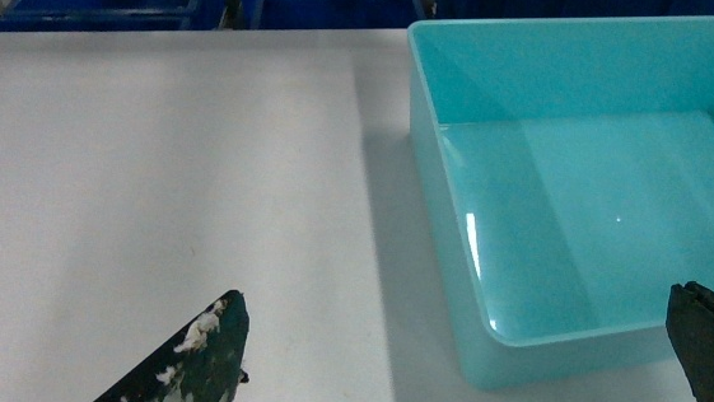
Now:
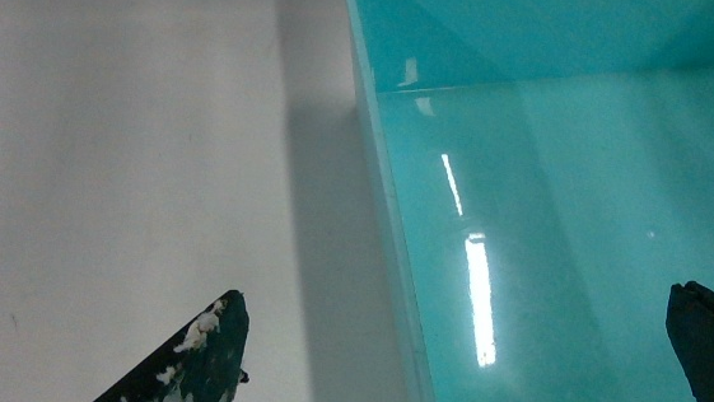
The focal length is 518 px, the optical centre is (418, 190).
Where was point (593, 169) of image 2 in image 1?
[577, 178]
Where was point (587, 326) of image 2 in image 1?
[574, 274]
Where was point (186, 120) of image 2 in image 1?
[296, 141]
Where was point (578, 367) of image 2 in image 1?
[568, 299]
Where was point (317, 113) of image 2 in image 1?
[384, 139]
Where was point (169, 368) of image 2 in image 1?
on the gripper
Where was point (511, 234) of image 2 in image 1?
[519, 216]
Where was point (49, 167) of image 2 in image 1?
[209, 168]
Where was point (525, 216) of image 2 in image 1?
[529, 205]
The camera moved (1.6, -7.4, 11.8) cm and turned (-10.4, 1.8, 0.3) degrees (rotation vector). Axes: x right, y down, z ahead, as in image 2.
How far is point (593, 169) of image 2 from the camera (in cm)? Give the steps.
In image 1: (577, 178)
Lens distortion: small
With the camera's turn undone = (577, 178) rotated by (10.4, -1.8, -0.3) degrees = (562, 82)
Parallax in y = 82 - 169 = -87 px
Pixels from centre = 82 - 190 = -108 px
Depth = (focal length * move down - pixels from centre * move ahead) / parallax = (518 * (-7.4) - (-108) * 11.8) / (-87) = (-3833.2 - (-1274.4)) / (-87) = -2558.8 / (-87) = 29.4 cm
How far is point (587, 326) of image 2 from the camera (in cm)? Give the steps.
In image 1: (574, 274)
Lens distortion: small
With the camera's turn undone = (574, 274) rotated by (10.4, -1.8, -0.3) degrees = (555, 178)
Parallax in y = 178 - 326 = -148 px
Pixels from centre = 178 - 190 = -12 px
Depth = (focal length * move down - pixels from centre * move ahead) / parallax = (518 * (-7.4) - (-12) * 11.8) / (-148) = (-3833.2 - (-141.6)) / (-148) = -3691.6 / (-148) = 24.9 cm
